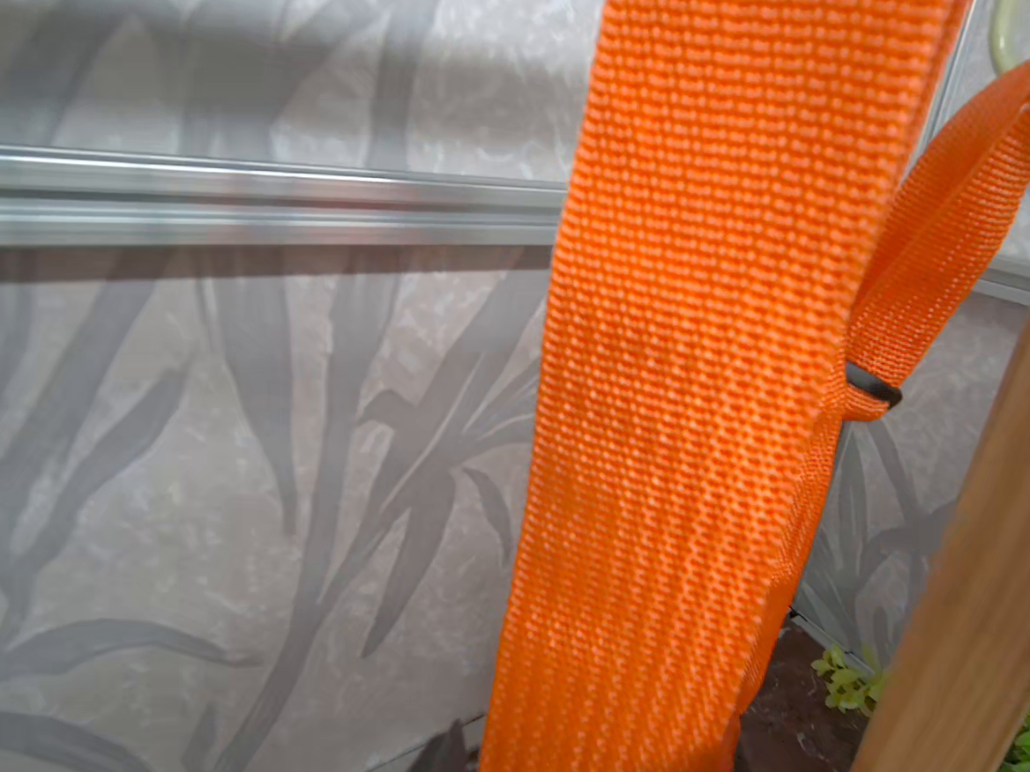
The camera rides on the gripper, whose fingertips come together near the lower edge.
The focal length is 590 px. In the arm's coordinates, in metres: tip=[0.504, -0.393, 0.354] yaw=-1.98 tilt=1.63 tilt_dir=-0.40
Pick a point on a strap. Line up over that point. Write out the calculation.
Strap: at (672, 358)
Going straight down, the gripper lands at: (598, 762)
Error right in the picture ≈ 0.003 m
Error up in the picture ≈ 0.007 m
Picture right, in the arm's axes = (cos(yaw), sin(yaw)) = (cos(-1.98), sin(-1.98)) = (-0.398, -0.917)
Picture up, in the arm's axes = (-sin(yaw), cos(yaw)) = (0.917, -0.398)
Move = error right × picture right + error up × picture up = 0.003 × (-0.398, -0.917) + 0.007 × (0.917, -0.398) = (0.005, -0.006) m
New position = tip + move = (0.504, -0.393) + (0.005, -0.006) = (0.509, -0.399) m
Distance to move = √(0.005² + (-0.006)²) = 0.008 m
Lined up already (within 0.02 m)? 0.008 < 0.02, so yes
